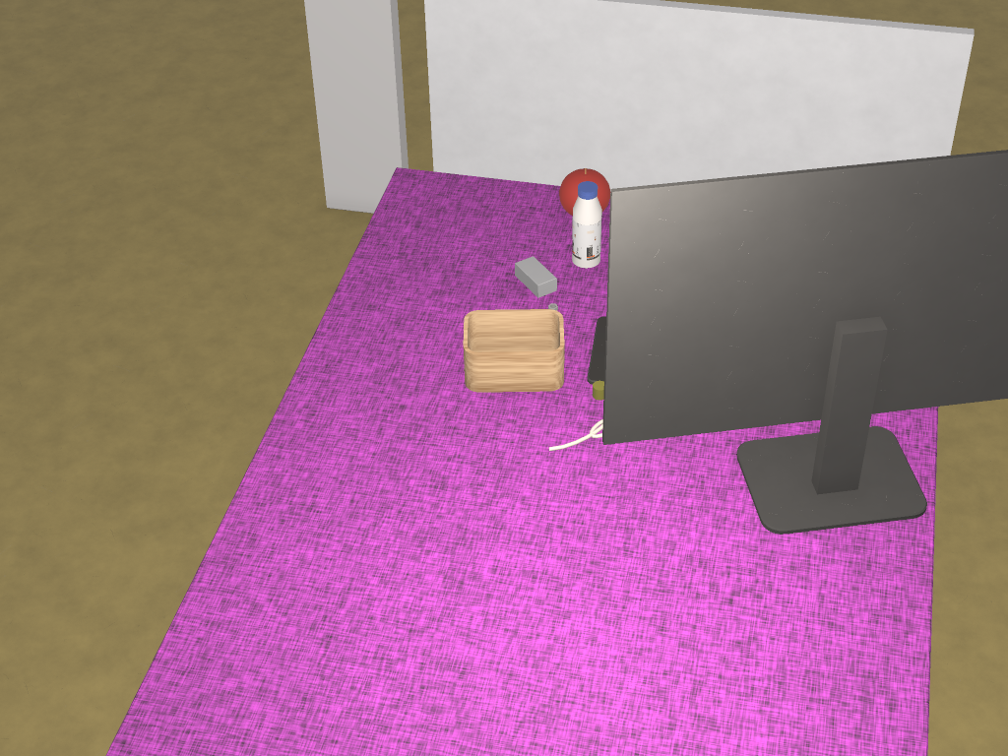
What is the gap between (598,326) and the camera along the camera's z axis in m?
2.335

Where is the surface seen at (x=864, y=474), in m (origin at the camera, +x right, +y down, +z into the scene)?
(0.475, 0.128, 2.090)

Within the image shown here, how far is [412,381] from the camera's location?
2261 mm

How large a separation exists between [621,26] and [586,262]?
494 mm

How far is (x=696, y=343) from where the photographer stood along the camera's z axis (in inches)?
74.68

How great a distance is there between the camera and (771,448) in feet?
6.991

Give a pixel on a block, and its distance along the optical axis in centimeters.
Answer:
(535, 277), 239.9 centimeters

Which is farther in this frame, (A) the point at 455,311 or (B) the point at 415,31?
(B) the point at 415,31

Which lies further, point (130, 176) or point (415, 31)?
point (415, 31)

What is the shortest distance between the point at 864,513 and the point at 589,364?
0.462m

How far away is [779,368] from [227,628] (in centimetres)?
74.3

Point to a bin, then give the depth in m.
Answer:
(514, 350), 2.304 m

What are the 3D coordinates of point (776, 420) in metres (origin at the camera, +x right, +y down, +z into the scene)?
(0.344, 0.054, 2.002)

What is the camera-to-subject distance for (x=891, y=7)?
4418mm

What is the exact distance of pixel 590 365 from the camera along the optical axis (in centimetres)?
226.9

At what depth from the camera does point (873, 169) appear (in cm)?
176.8

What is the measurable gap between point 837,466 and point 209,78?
103.51 inches

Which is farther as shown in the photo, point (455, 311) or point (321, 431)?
point (455, 311)

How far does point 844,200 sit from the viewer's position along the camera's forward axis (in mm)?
1790
